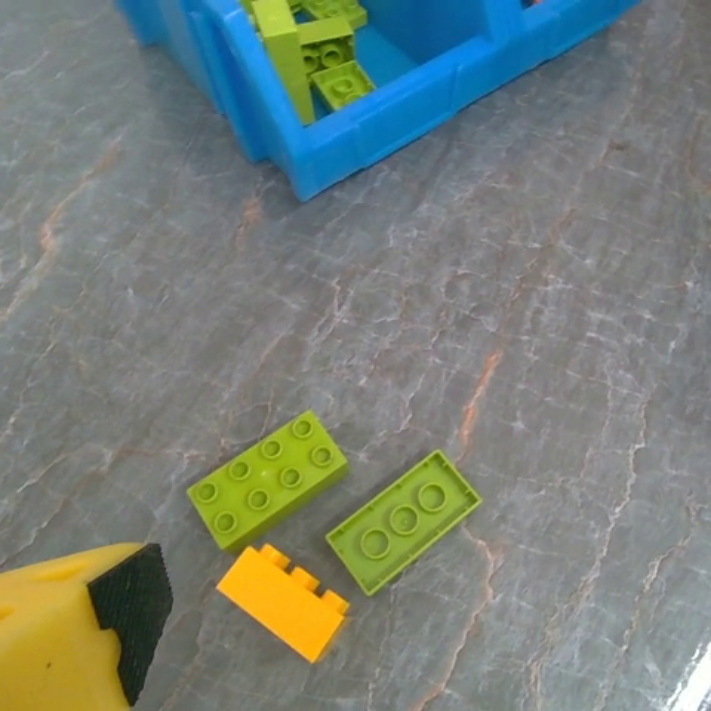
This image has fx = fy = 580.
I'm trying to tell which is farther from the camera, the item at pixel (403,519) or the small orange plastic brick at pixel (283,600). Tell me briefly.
The item at pixel (403,519), I'd say.

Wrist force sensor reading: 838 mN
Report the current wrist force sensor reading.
The wrist force sensor reads 838 mN.

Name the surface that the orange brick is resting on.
The orange brick is on a grey, marble-patterned surface.

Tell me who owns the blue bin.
I can't tell from the photo who owns the blue bin.

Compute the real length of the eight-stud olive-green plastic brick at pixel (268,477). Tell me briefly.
Around 6.3 cm long.

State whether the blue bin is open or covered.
Open at the top

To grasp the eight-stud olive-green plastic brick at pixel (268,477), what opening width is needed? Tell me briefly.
Something like 3.3 cm.

